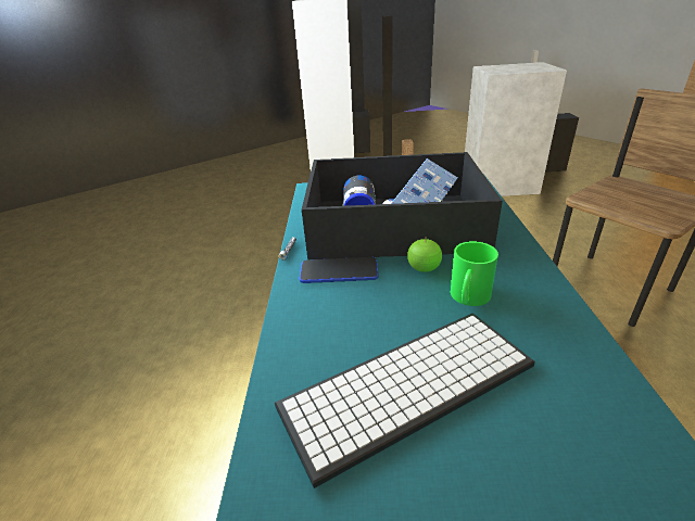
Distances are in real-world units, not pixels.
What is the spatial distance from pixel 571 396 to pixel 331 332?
0.365m

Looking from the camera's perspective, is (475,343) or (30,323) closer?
(475,343)

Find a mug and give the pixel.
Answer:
(474, 272)

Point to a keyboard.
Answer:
(395, 395)

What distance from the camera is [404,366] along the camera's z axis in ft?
1.978

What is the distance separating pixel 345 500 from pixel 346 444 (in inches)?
2.39

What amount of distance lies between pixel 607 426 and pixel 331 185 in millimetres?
809

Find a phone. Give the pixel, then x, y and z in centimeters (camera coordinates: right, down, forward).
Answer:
(339,269), at (-1.7, 1.9, 84.0)

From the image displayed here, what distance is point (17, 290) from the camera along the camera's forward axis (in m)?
2.251

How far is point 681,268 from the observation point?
6.125 ft

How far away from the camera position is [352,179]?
3.452ft

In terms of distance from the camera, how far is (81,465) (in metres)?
1.362

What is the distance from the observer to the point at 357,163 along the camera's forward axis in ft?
3.528

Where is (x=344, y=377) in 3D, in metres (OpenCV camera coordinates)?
(-0.004, 0.169, 0.596)

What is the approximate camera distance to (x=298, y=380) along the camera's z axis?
0.614m

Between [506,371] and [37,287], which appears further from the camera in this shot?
[37,287]

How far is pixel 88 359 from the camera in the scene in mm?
1772

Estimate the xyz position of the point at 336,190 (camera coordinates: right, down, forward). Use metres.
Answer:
(-0.031, -0.190, 1.118)

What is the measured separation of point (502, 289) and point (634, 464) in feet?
1.135

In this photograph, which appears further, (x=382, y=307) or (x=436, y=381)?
(x=382, y=307)
